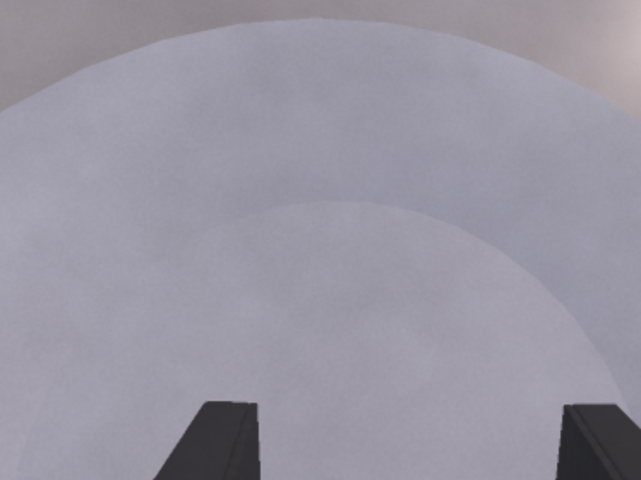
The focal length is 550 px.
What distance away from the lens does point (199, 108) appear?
0.488 feet

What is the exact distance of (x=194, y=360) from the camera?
0.437 ft

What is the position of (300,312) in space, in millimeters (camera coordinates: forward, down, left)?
(138, 18, 5)

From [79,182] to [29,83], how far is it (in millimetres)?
47

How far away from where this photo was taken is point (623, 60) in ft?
0.575

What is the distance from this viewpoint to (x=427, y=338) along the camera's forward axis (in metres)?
0.136

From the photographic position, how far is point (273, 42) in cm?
15.4

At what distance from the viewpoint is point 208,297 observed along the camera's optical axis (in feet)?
0.455

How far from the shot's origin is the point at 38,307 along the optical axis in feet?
0.437

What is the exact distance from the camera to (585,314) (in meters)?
0.139

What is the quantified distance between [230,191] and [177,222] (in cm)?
1.6

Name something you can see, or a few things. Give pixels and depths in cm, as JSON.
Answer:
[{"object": "plate", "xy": [331, 297], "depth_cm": 14.0}]

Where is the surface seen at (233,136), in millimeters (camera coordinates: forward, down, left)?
(148, -28, 23)
